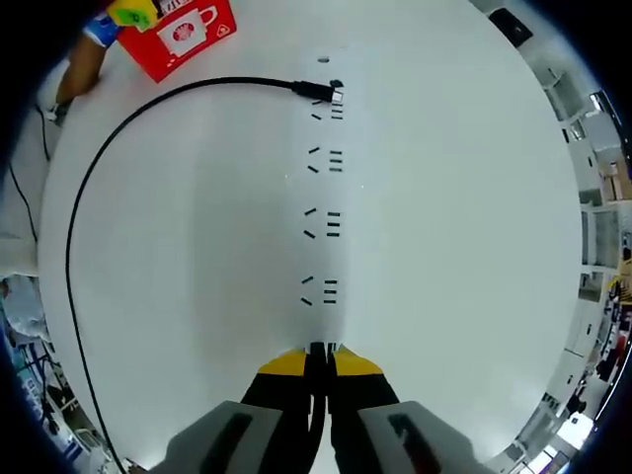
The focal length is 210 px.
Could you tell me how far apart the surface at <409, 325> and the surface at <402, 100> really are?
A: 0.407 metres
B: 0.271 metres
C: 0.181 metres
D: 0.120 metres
C
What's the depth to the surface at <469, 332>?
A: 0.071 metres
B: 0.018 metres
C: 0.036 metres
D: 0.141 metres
D
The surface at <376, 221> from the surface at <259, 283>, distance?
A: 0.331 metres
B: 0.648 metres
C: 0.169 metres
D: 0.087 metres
D
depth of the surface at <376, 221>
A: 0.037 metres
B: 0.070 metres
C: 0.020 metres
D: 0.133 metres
D
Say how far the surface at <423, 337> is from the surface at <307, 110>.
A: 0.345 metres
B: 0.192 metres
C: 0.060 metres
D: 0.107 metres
B
